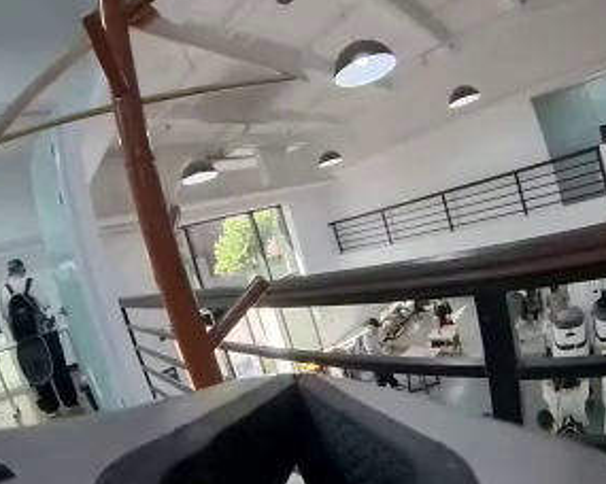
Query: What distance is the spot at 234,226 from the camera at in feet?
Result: 21.0 ft
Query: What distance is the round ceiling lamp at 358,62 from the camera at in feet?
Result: 7.1 ft
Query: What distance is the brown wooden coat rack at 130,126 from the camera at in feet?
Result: 1.0 ft
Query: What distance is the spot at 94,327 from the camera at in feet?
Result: 6.2 ft
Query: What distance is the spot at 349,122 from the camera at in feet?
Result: 20.4 ft
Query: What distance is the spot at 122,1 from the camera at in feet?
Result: 1.0 ft
